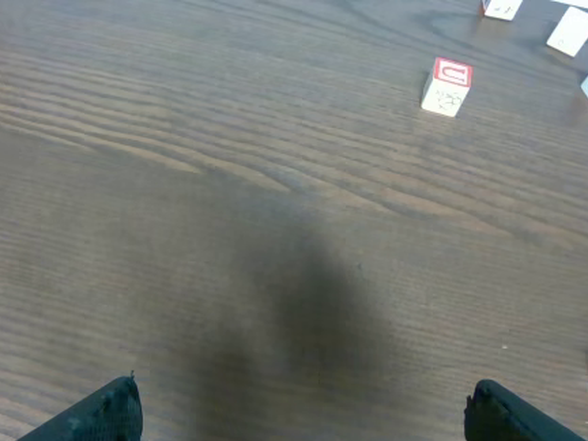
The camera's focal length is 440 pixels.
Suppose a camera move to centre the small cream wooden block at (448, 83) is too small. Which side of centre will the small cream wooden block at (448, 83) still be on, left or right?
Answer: Right.
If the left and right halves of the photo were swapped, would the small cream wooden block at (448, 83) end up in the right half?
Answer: No.
